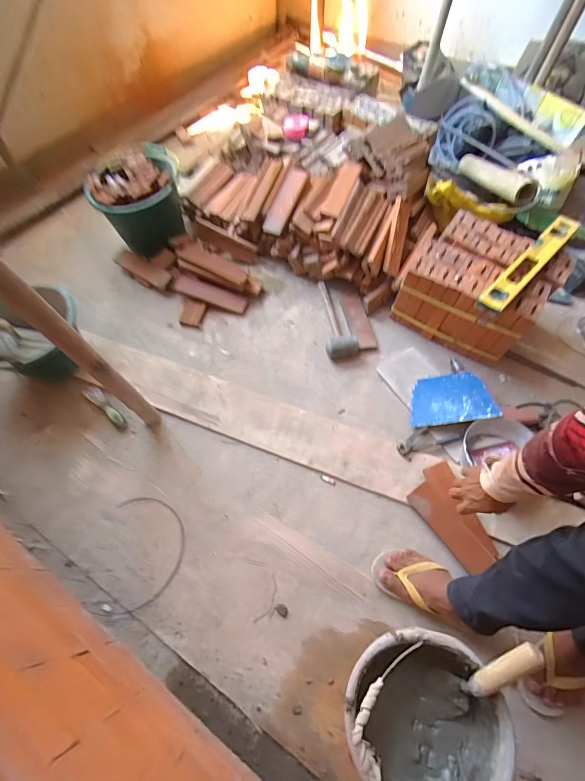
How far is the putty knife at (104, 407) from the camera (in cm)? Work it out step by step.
Opposite edges: (87, 387), (127, 428)
True span across the view ~ 16.1 cm
Apparent span = sqrt((127 - 87)**2 + (428 - 387)**2) = 57 px
Focal length ~ 350 px
Depth = focal length * true span / apparent span = 350 * 16.1 / 57 = 98.9 cm
